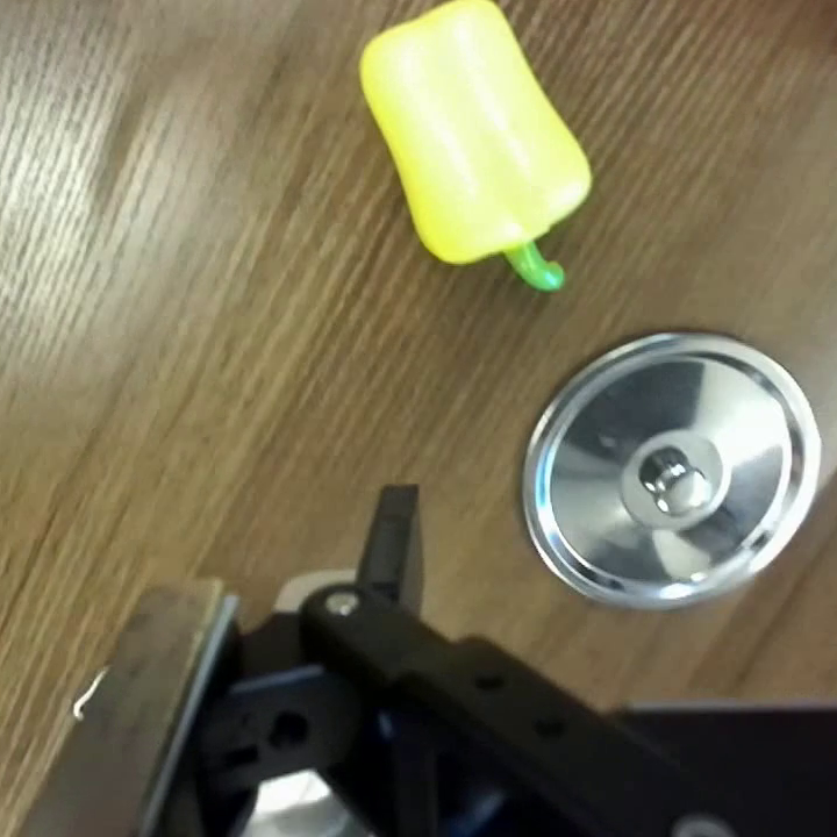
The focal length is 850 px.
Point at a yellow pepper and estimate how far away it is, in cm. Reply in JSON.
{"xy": [474, 135], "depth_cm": 21.8}
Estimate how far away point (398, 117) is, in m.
0.220
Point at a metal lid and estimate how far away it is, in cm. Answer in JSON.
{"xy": [673, 471], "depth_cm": 29.6}
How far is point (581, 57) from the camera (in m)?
0.247
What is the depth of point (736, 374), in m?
0.286
